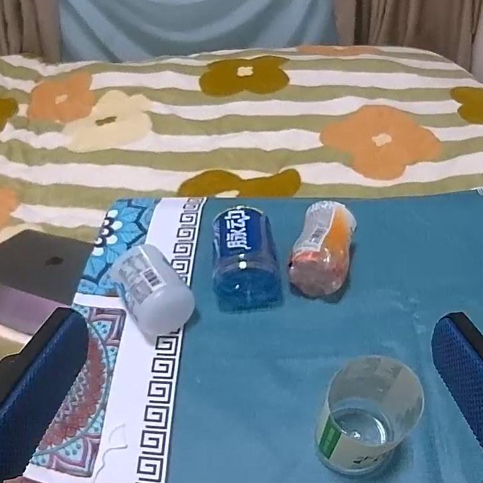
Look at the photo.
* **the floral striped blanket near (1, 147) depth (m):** 0.933
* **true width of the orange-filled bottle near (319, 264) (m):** 0.055
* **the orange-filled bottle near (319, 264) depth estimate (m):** 0.370
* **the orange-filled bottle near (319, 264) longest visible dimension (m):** 0.099
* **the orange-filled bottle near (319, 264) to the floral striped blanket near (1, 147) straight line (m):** 0.956
